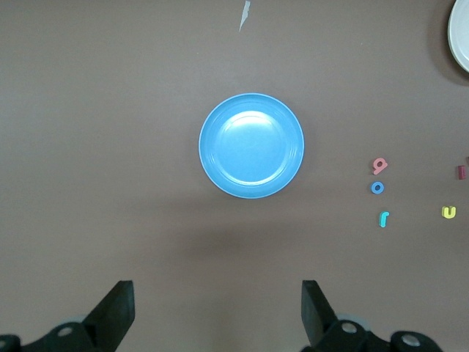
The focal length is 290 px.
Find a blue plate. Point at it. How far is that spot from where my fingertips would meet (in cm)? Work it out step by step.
Where the fingertips would meet: at (218, 286), depth ~ 16.4 cm
Blue plate: at (251, 142), depth ~ 55.2 cm
Ahead = object depth - fingertip depth = 55.2 - 16.4 = 38.8 cm
Right of the fingertips ~ 3.9 cm
Down from the fingertips ~ -13.3 cm
Distance = sqrt(ahead**2 + right**2 + down**2) = sqrt(38.8**2 + 3.9**2 + (-13.3)**2) = 41.2 cm
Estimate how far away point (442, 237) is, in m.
0.591
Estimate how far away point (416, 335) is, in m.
0.097
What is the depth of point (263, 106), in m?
0.536
